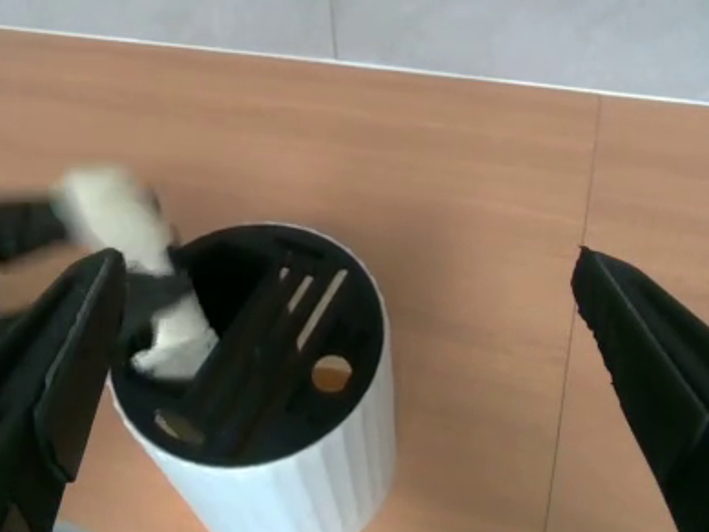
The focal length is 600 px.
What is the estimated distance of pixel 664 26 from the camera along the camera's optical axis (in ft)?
1.792

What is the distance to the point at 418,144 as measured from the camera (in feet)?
1.999

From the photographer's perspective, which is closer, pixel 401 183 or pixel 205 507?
pixel 205 507

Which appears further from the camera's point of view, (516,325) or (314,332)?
(516,325)

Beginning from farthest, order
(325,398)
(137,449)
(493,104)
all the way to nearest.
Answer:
(493,104), (137,449), (325,398)

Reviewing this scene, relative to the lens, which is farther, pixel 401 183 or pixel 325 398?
pixel 401 183

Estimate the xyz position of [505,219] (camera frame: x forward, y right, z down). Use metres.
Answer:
(0.552, 0.135, -0.042)

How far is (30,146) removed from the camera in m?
0.695

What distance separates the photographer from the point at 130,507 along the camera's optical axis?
41.6 cm

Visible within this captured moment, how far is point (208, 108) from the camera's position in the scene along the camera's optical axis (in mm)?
679

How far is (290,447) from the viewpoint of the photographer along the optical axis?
0.965 feet

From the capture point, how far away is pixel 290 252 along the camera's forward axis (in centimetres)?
35.2

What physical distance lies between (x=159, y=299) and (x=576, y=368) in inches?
12.34

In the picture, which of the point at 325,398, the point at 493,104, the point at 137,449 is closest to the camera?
the point at 325,398

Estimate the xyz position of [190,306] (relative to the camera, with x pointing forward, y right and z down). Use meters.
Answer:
(0.315, -0.089, 0.022)

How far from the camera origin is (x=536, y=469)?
0.413 meters

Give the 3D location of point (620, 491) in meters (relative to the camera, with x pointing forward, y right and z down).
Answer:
(0.400, 0.173, 0.148)

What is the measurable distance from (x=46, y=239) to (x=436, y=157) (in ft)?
1.314

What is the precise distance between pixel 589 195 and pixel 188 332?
0.401 m

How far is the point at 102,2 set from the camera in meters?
0.703

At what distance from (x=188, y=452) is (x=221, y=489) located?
3.0 centimetres

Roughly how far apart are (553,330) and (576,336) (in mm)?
17

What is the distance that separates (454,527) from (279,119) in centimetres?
44.9
